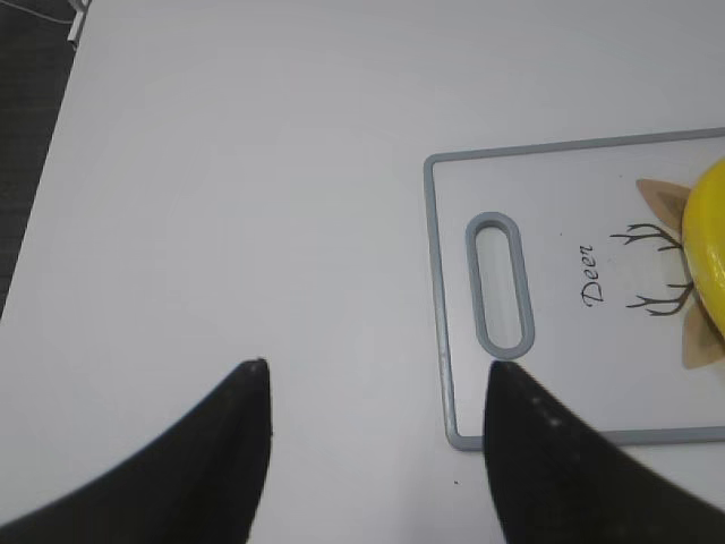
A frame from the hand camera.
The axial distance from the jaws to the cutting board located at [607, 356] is 235 mm.
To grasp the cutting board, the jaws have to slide right.
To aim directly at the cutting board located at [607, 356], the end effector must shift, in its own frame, down.
